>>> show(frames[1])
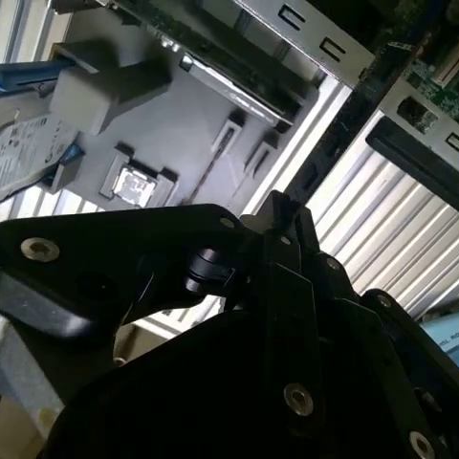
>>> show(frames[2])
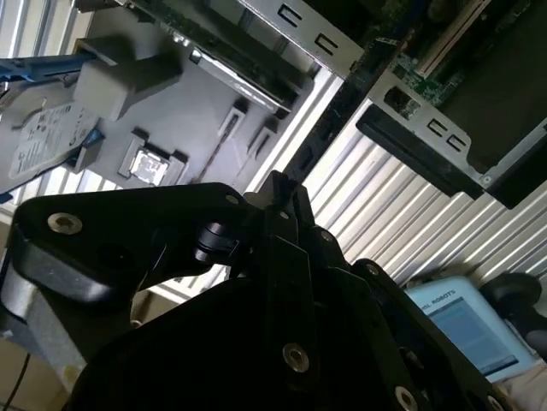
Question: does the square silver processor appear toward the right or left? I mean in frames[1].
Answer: left

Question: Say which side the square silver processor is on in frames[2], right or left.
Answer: left

